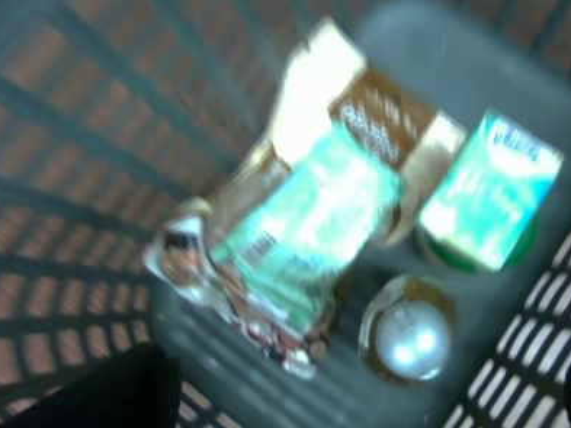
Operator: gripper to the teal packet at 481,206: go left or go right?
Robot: Right, I think.
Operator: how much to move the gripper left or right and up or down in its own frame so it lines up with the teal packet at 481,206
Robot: Shift 0.068 metres right and 0.042 metres down.
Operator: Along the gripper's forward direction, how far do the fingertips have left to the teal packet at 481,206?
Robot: 0.158 metres forward.
